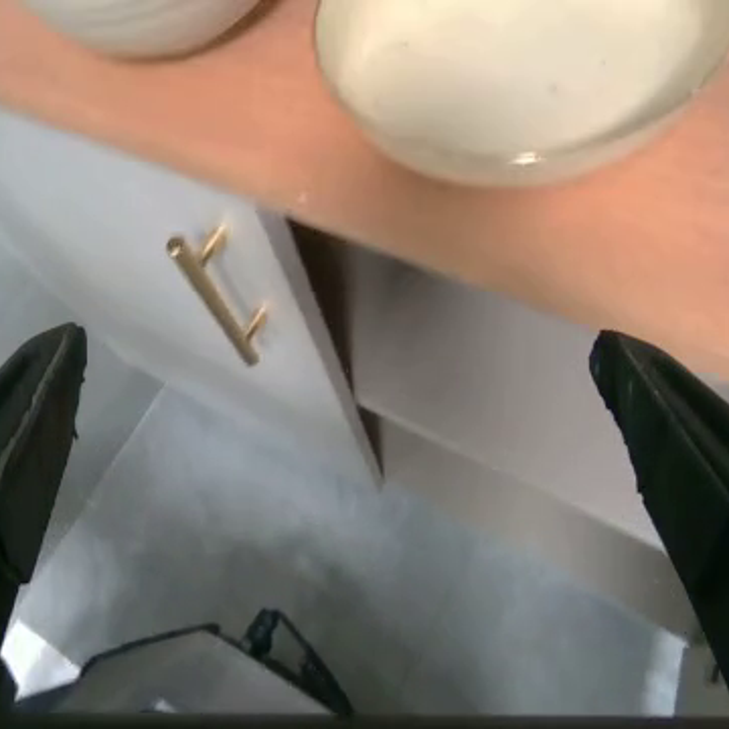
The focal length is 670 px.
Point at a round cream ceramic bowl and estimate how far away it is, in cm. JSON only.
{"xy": [507, 92], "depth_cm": 25.7}
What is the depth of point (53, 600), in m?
1.069
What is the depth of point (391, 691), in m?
0.875
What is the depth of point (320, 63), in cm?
24.9
